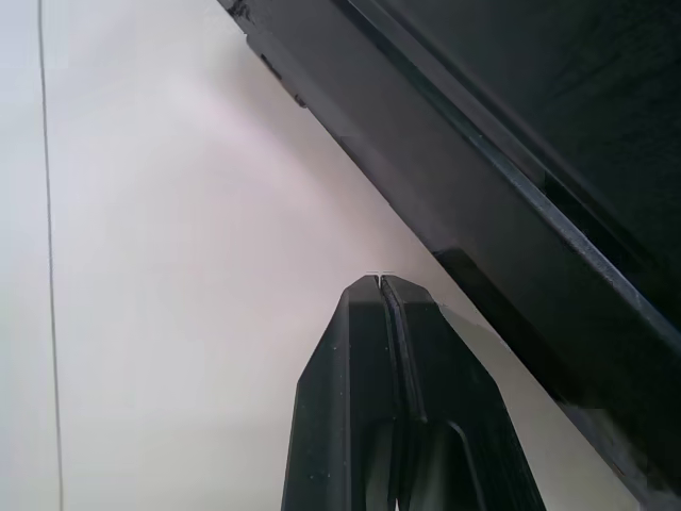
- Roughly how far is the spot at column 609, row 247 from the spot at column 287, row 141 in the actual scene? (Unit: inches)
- roughly 3.2in
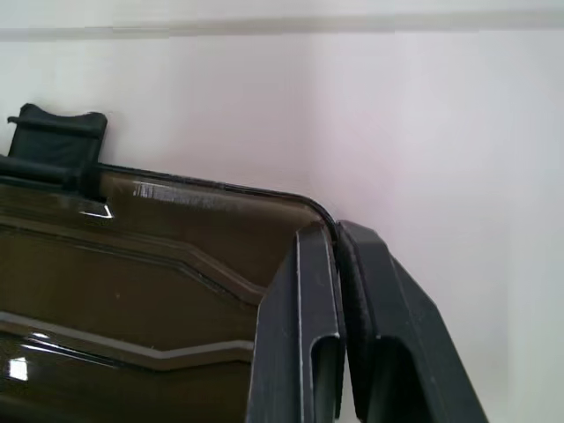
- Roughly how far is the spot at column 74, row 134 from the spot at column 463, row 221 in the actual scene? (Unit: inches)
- roughly 5.0in
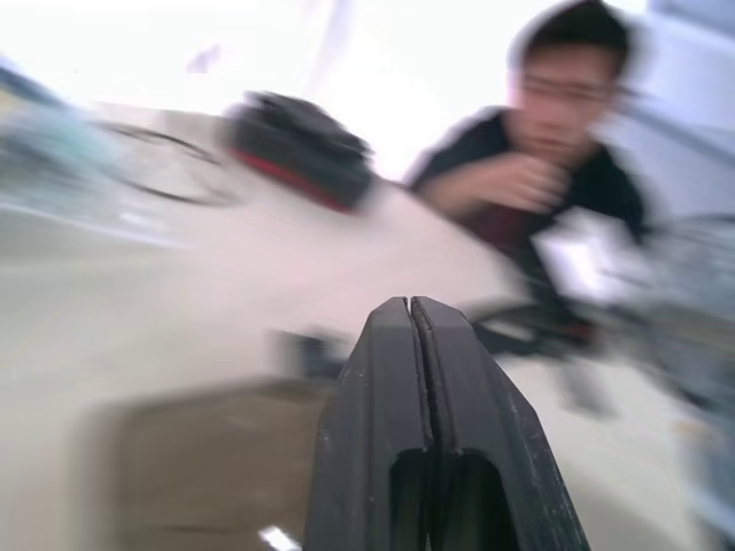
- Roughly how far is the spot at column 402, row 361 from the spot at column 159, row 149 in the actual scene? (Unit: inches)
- roughly 20.7in
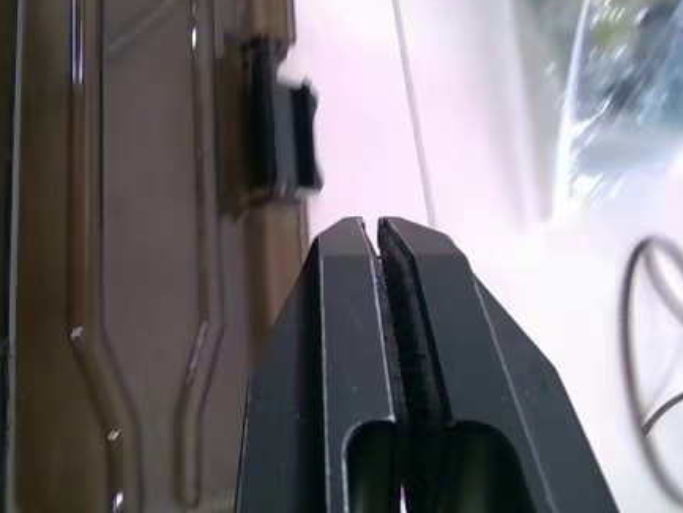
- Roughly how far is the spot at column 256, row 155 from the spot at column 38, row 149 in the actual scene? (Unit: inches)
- roughly 2.6in
